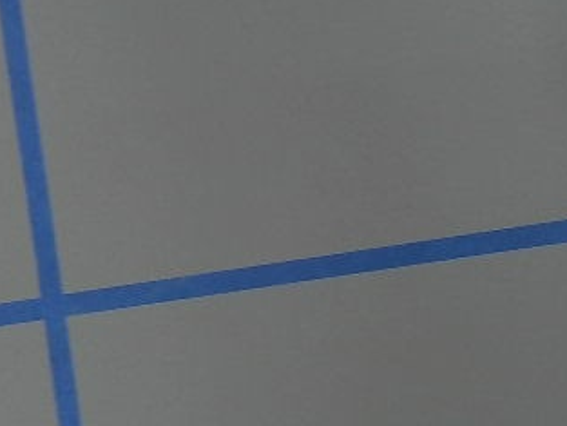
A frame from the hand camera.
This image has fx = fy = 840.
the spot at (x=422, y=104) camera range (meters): 0.374
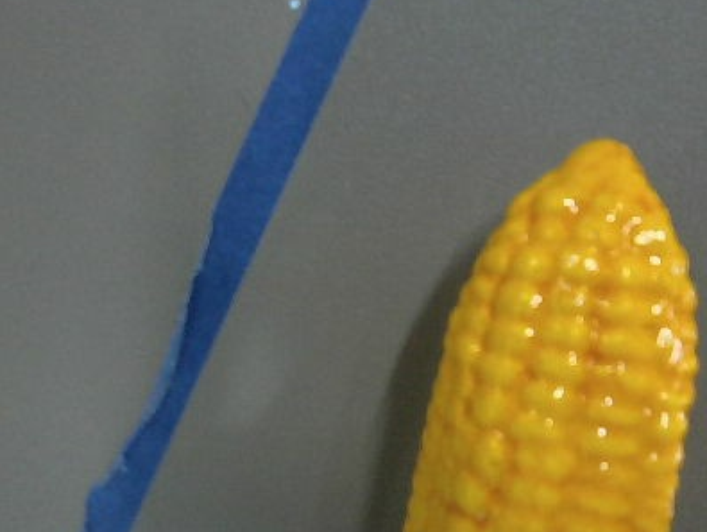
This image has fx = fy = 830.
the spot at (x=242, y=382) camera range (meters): 0.159
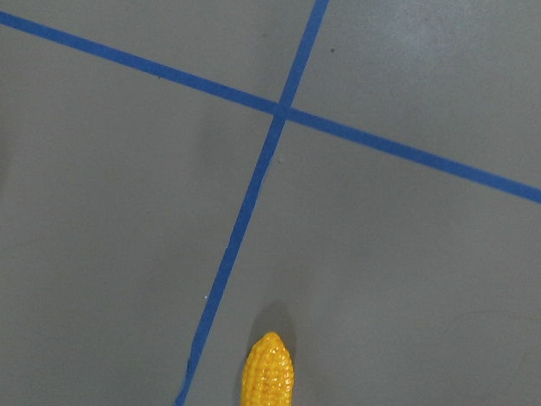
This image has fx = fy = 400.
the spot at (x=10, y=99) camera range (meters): 0.333
